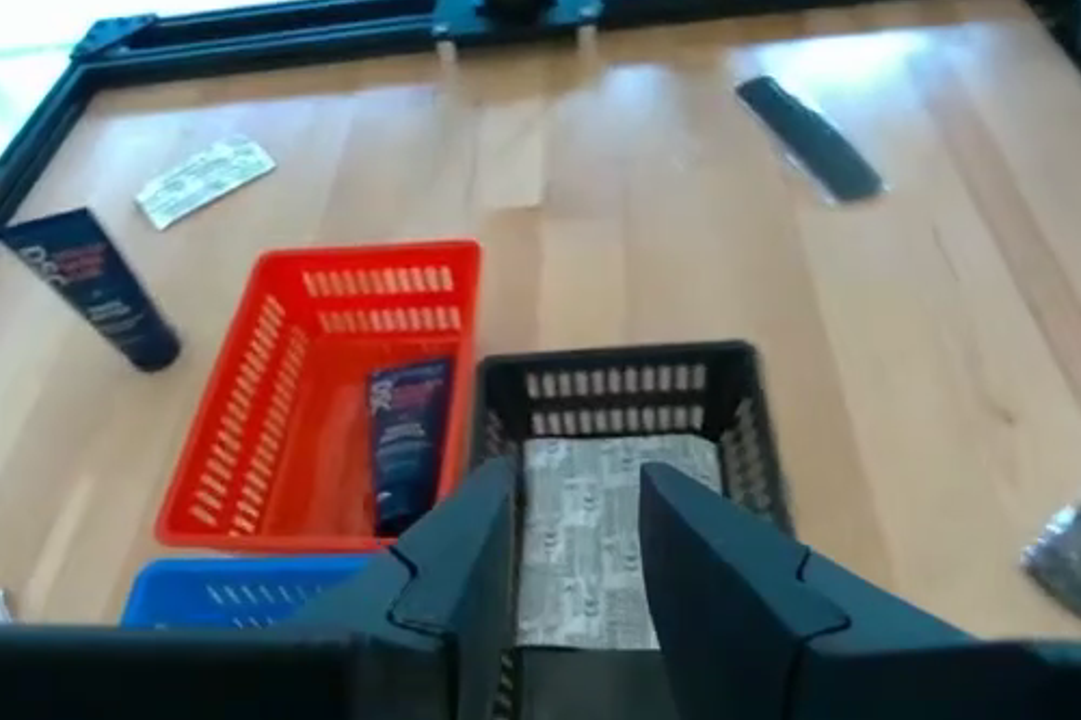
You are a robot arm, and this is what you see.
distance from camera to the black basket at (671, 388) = 11.7 in
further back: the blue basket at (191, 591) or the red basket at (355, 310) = The red basket
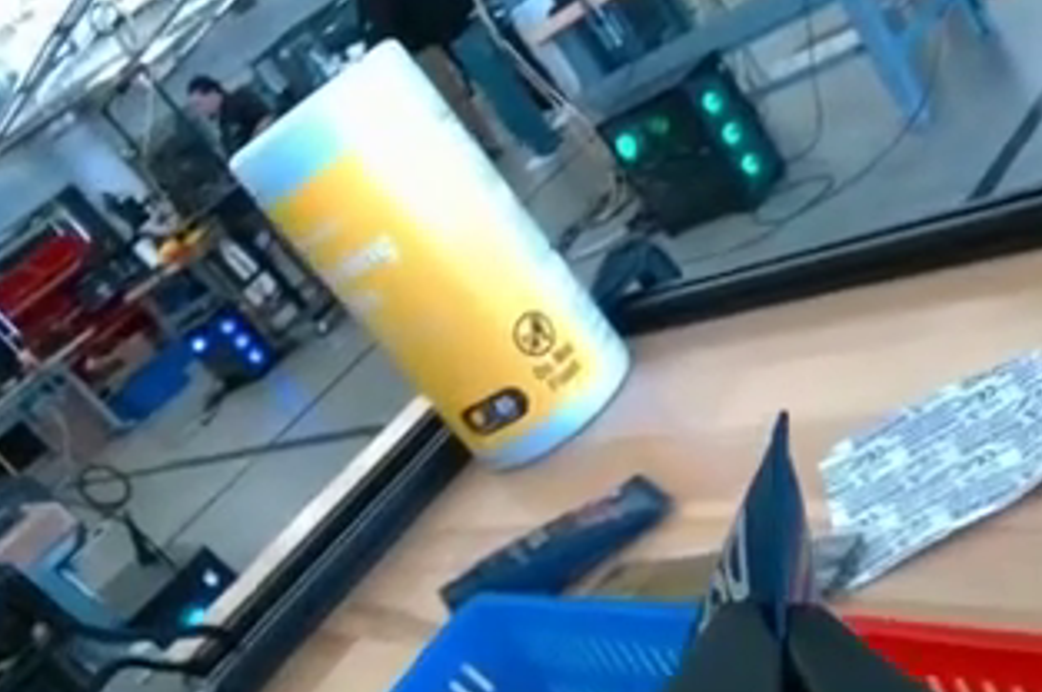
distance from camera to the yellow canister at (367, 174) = 20.3 in
